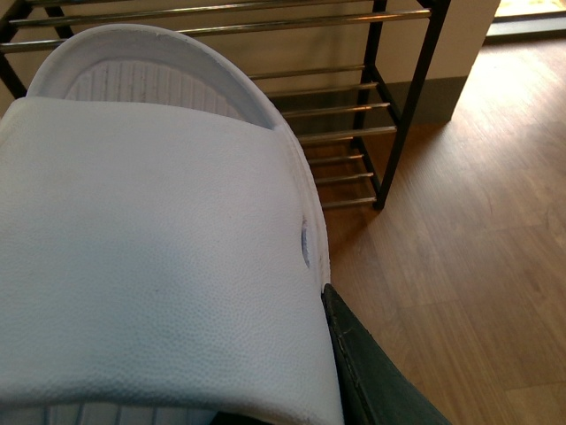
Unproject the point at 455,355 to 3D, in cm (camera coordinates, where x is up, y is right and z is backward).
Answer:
(-19.9, 24.6, -50.1)

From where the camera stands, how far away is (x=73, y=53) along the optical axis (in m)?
0.107

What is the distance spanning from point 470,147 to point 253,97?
79.2cm

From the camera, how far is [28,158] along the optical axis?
2.90 inches

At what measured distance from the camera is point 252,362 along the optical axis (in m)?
0.056

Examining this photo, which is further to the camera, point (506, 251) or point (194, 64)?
point (506, 251)

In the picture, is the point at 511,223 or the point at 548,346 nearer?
the point at 548,346

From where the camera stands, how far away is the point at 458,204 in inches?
26.34

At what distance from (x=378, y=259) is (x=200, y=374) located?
57.4 centimetres

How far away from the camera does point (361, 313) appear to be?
541mm

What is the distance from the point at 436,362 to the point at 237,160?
522mm

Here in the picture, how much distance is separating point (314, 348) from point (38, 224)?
0.182ft

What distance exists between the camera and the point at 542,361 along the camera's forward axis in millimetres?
495

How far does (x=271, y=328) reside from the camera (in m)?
0.062

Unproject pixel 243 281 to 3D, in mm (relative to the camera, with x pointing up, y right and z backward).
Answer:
(-12, -7, -63)

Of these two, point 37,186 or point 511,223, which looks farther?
point 511,223

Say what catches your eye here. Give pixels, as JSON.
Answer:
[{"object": "shoe rack", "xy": [401, 114]}]

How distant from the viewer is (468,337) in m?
0.517
